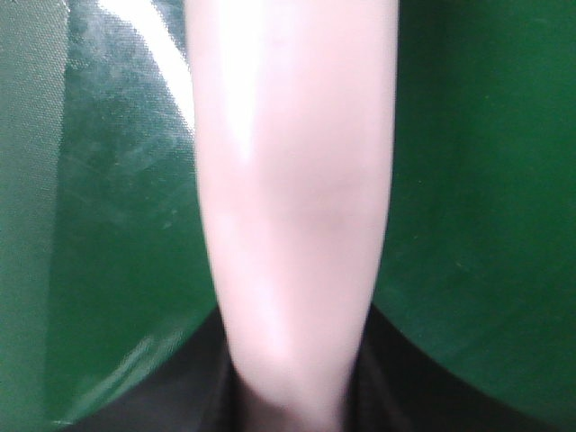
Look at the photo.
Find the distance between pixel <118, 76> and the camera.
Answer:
19.9 cm
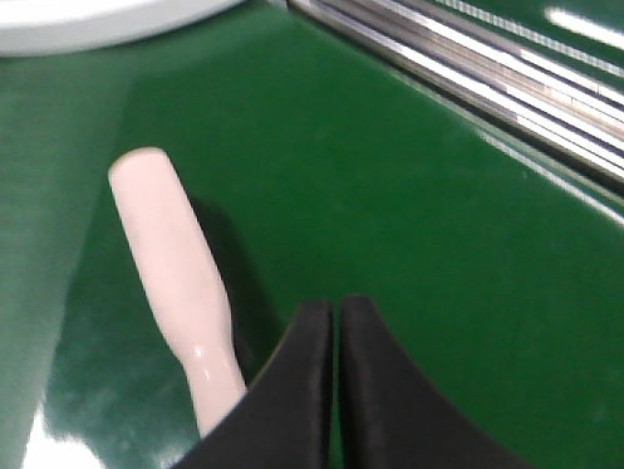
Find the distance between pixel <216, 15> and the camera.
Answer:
55.2 cm
